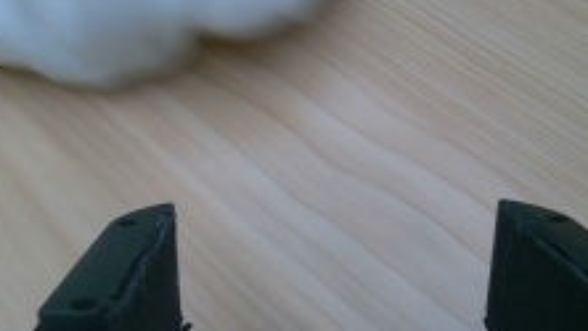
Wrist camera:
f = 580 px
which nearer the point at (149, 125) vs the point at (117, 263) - The point at (117, 263)
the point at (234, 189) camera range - 16 centimeters
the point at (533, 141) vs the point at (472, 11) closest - The point at (533, 141)
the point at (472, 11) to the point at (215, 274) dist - 13 centimeters
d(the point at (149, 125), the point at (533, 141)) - 12 centimeters
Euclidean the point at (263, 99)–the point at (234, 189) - 3 centimeters
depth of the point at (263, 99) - 18 centimeters
